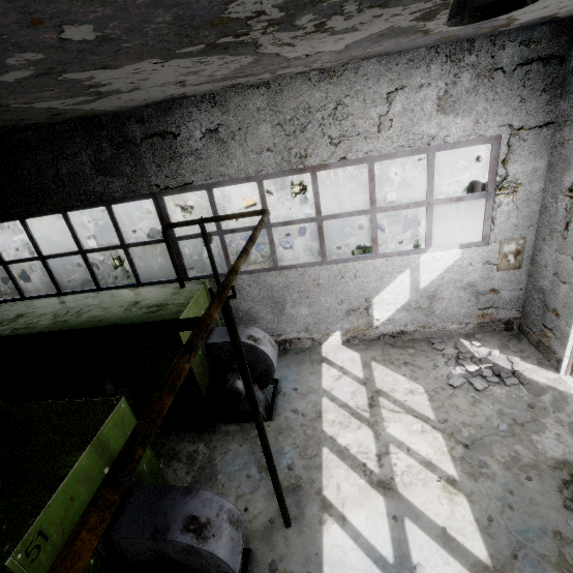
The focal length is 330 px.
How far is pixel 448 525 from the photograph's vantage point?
5178mm

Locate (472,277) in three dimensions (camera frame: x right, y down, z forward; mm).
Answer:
(4788, -213, 8562)

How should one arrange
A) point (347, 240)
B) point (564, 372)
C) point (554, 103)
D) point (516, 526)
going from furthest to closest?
point (347, 240), point (564, 372), point (554, 103), point (516, 526)

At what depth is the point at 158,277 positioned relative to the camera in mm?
17274

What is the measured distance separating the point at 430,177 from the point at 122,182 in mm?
7411

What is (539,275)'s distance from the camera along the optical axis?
793 cm

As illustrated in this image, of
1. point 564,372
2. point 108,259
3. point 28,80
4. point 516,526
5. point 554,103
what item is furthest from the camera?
point 108,259

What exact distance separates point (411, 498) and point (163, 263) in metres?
18.1

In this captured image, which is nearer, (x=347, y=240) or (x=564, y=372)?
(x=564, y=372)

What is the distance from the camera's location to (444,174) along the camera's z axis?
29.1 metres

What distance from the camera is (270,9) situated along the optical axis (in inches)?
113

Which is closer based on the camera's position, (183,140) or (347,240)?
(183,140)

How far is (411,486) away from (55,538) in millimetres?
5313

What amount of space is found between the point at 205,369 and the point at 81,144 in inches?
241

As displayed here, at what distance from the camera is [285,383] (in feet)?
28.7

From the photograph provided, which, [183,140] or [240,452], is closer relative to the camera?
[240,452]

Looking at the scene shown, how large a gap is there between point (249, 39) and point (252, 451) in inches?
278

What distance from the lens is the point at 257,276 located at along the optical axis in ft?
29.9

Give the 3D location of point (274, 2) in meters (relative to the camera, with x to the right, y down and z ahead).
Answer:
(-0.10, -2.28, 2.72)

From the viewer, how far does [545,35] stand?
6.33 meters

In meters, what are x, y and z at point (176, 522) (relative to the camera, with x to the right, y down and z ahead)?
(-1.37, 2.93, 4.03)

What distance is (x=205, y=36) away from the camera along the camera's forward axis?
3260 millimetres

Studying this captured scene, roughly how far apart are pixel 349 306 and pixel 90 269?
24.5 feet
